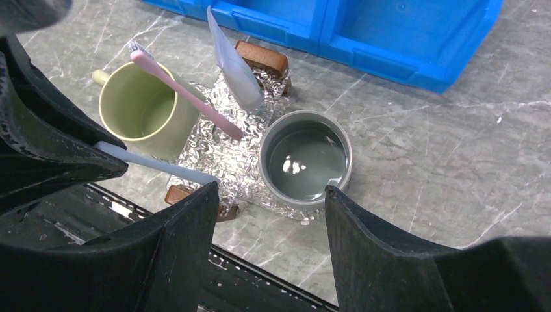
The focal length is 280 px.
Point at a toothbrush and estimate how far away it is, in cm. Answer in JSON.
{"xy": [140, 160], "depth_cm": 19.5}
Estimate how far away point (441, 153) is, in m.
0.338
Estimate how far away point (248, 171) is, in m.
0.301
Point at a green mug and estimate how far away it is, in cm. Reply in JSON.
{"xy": [148, 115], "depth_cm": 37.6}
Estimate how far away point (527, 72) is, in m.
0.343
